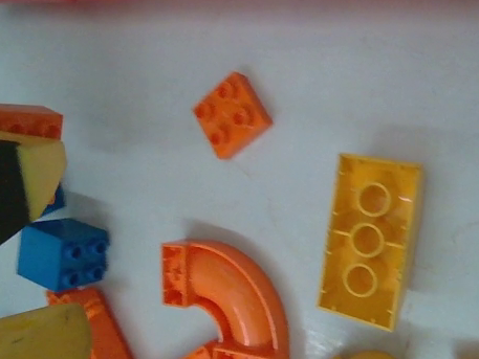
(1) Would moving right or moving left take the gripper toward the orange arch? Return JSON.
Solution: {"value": "left"}
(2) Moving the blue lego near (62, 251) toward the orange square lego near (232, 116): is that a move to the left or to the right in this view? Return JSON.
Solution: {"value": "right"}
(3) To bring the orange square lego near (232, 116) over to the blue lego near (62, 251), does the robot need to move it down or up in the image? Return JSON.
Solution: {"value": "down"}
